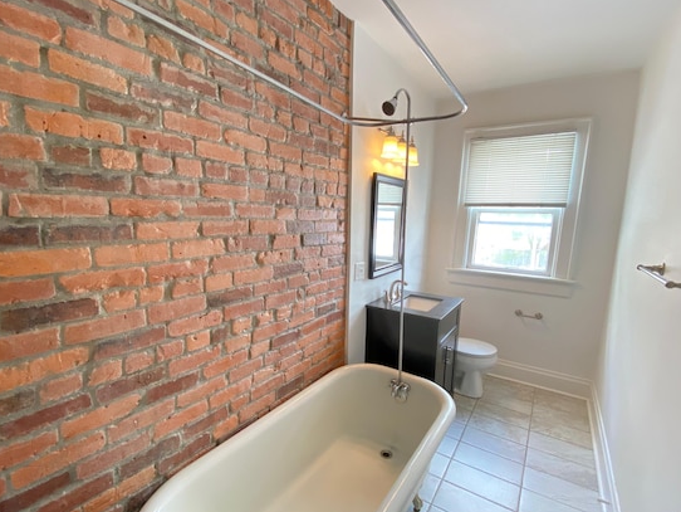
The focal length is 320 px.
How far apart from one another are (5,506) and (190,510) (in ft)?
1.68

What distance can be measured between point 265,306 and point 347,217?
2.60 ft

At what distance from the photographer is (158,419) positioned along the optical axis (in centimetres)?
112

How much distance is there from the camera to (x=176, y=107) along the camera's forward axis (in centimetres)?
111

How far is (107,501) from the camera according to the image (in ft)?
3.24

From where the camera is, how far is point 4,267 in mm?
783

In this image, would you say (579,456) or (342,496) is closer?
(342,496)

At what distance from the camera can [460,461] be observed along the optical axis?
6.39 ft

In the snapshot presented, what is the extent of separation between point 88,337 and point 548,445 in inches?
103

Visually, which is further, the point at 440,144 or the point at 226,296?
the point at 440,144

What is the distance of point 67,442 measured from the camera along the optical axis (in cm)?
90

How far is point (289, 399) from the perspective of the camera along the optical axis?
64.1 inches

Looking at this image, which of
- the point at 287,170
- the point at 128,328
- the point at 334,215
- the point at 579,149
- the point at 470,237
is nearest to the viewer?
the point at 128,328

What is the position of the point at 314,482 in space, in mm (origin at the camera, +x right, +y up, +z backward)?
(-127, -1141, -1578)

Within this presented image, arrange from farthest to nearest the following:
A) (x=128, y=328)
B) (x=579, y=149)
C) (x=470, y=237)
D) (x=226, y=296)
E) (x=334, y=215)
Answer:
(x=470, y=237)
(x=579, y=149)
(x=334, y=215)
(x=226, y=296)
(x=128, y=328)

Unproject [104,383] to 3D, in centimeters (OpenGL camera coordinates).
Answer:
(-70, -38, -97)

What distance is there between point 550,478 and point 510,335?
1.27m

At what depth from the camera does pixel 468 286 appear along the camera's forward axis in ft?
10.0

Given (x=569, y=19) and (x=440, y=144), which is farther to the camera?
(x=440, y=144)

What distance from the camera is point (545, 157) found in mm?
2613

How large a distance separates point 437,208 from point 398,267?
91 cm

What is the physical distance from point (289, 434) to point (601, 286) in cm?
257

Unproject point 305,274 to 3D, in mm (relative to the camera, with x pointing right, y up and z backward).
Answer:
(-181, -106, -1729)
